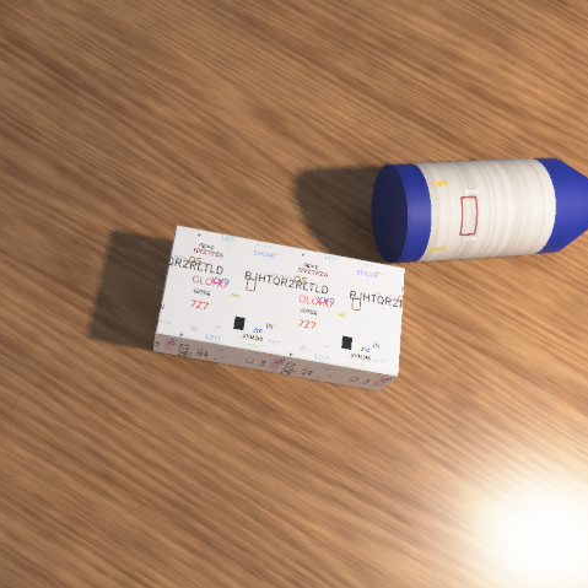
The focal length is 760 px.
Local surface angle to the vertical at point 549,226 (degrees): 39 deg
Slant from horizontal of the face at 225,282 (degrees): 0 deg
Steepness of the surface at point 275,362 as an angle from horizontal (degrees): 90 deg
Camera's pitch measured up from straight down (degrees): 25 deg
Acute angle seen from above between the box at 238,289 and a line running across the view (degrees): 7 deg
